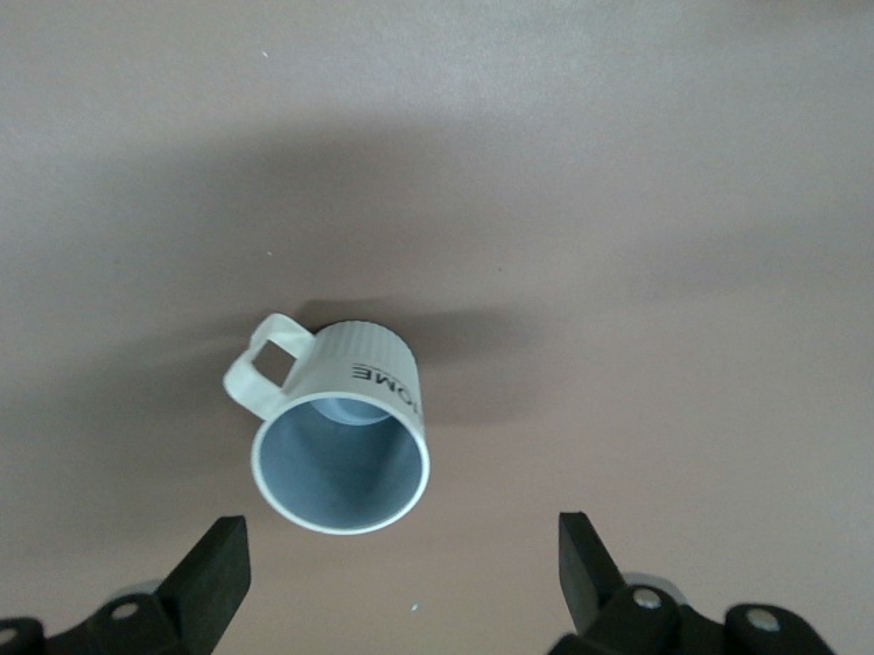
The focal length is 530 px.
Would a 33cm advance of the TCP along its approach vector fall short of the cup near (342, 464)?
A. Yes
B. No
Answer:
B
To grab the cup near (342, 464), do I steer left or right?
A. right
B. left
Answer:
B
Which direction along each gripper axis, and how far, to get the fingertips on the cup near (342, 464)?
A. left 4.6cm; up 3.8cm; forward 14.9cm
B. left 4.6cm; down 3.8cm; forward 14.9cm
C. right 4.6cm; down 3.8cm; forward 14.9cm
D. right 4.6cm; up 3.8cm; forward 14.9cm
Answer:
B
